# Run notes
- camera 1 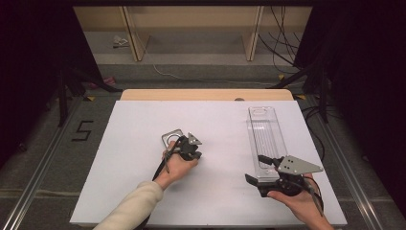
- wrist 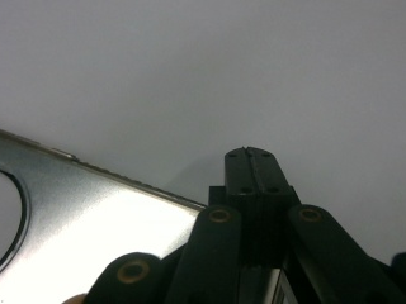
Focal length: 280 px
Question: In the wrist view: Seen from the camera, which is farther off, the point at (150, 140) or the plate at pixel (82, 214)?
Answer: the point at (150, 140)

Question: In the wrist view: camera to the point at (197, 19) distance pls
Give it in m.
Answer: 0.159 m

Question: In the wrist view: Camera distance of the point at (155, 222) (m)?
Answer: 0.101 m

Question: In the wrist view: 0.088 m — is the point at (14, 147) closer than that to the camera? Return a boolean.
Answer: false

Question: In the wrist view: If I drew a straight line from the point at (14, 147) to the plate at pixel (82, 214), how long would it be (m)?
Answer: 0.044 m

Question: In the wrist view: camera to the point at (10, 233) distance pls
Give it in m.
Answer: 0.104 m

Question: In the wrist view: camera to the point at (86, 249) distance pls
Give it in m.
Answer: 0.100 m

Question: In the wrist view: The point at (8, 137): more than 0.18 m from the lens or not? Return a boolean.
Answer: false

